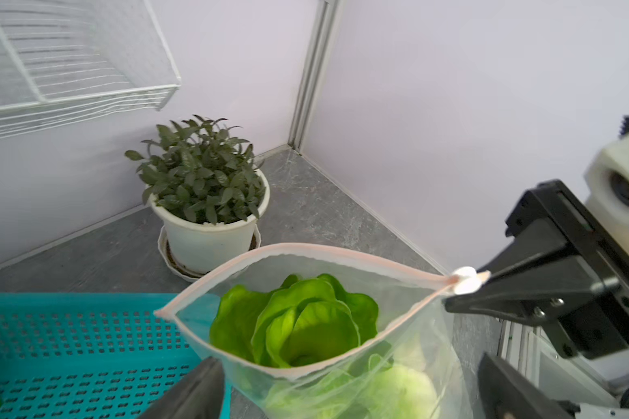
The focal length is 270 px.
(1) How much does the wrist need to advance for the fingertips to be even with the teal basket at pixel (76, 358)? Reply in plain English.
Solution: Close to 6.4 inches.
(2) How far in the gripper's pointing direction does the round white plastic pot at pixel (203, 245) lie beyond the fingertips? Reply in plain English.
Solution: Approximately 11.2 inches.
(3) Do I correct left or right to get aligned with the round white plastic pot? Reply in plain English.
Solution: Left, judging by the image.
(4) Which way should I jog the tool to line it up with the teal basket, left or right? Reply in plain English.
Solution: My answer: left.
